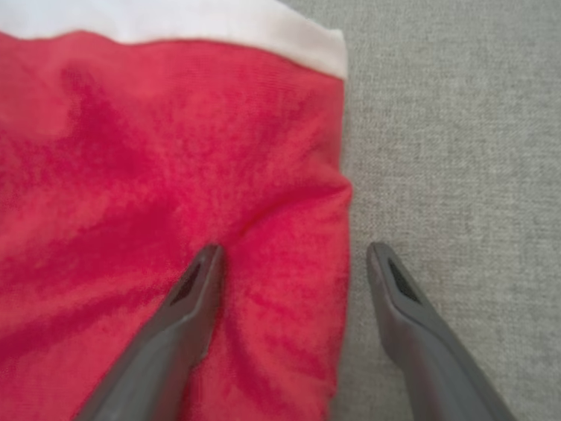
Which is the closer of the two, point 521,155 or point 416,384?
point 416,384

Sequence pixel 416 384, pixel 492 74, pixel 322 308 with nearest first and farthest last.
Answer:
pixel 416 384 → pixel 322 308 → pixel 492 74

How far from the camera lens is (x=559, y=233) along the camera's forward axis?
0.092 meters

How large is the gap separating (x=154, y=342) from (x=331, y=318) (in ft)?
0.138

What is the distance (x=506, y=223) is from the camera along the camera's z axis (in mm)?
97

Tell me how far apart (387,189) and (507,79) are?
0.197 feet

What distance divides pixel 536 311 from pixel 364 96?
0.088 meters

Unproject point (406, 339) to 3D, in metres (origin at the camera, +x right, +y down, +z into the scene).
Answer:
(0.027, 0.028, 0.076)

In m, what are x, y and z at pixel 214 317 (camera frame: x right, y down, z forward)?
(-0.017, 0.027, 0.093)

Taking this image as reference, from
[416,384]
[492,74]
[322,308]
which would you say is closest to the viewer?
[416,384]

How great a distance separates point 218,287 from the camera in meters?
0.098

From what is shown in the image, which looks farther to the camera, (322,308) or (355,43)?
(355,43)

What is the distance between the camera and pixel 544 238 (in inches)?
3.64

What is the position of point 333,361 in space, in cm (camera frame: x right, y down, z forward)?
(1.3, 3.7, 8.7)

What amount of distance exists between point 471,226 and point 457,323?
0.028 metres

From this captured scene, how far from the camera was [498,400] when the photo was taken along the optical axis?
59 mm

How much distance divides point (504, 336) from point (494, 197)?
40 mm

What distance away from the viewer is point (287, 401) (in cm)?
7.8

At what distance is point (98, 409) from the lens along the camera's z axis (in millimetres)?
60

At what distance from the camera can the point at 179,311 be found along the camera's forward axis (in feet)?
0.274

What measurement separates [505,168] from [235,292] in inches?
3.41

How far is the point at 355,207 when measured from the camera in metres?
0.110
